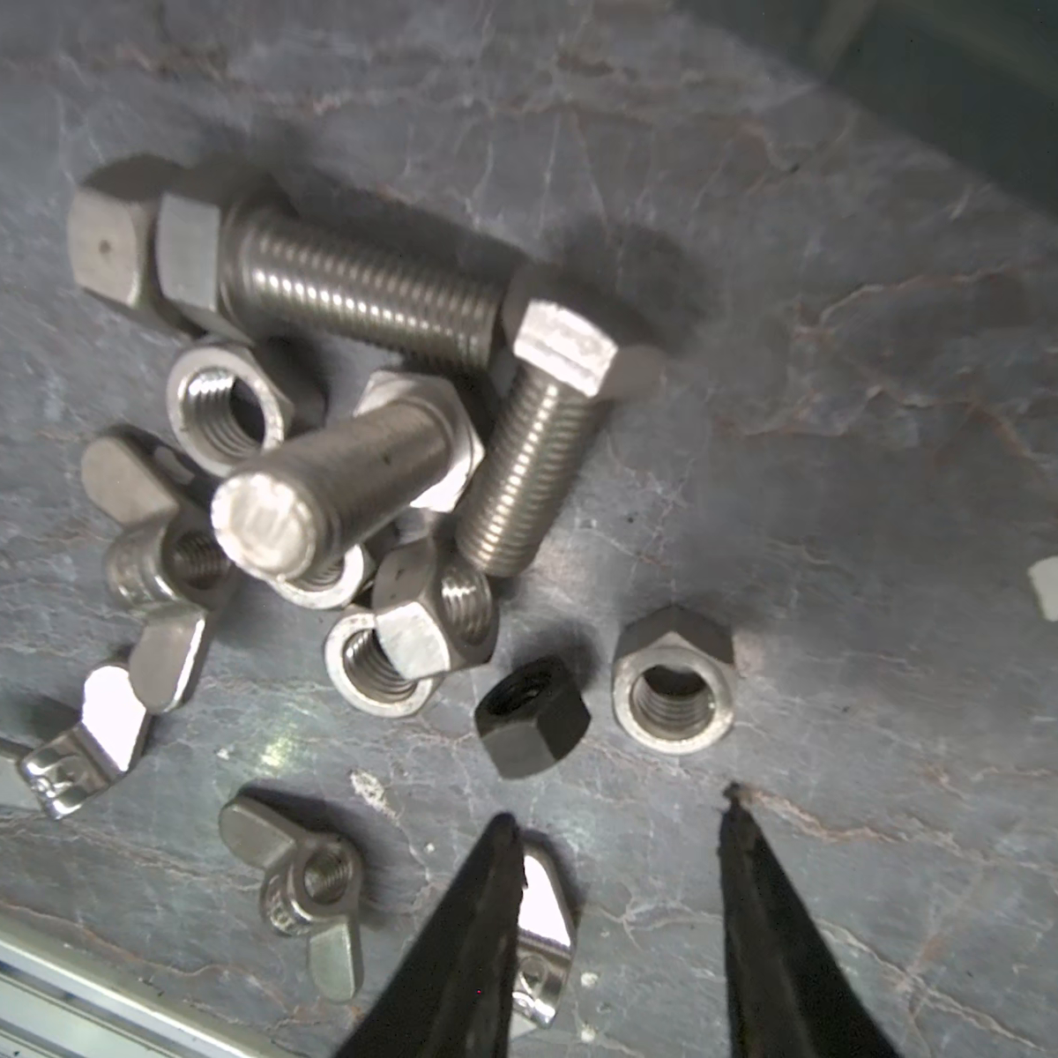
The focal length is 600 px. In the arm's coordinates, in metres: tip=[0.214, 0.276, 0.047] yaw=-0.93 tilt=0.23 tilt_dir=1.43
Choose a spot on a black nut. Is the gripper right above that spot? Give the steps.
Black nut: pixel (532, 718)
Going straight down, the gripper lands at: (631, 739)
Error right in the picture ≈ -0.018 m
Error up in the picture ≈ 0.008 m
Picture right, in the arm's axes = (cos(yaw), sin(yaw)) = (cos(-0.93), sin(-0.93)) = (0.598, -0.802)
Picture up, in the arm's axes = (-sin(yaw), cos(yaw)) = (0.802, 0.598)
Move = error right · picture right + error up · picture up = -0.018 · (0.598, -0.802) + 0.008 · (0.802, 0.598) = (-0.004, 0.019) m
Target = tip + move = (0.214, 0.276) + (-0.004, 0.019) = (0.210, 0.295) m
Length of the move = √((-0.004)² + 0.019²) = 0.019 m
Lined up (within 0.02 m)? 0.019 < 0.02, so yes
